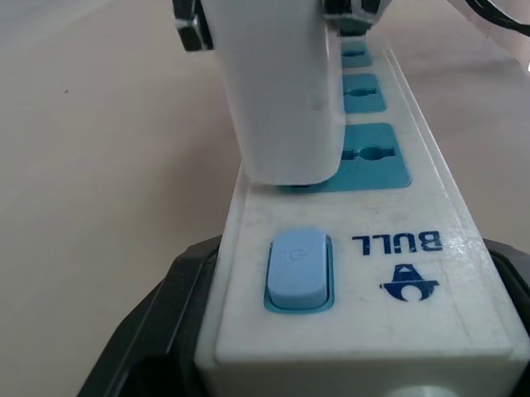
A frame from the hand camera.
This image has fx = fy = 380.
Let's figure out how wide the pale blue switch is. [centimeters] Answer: 1 cm.
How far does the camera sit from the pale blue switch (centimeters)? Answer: 7 cm.
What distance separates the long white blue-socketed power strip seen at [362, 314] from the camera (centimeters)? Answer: 6 cm.
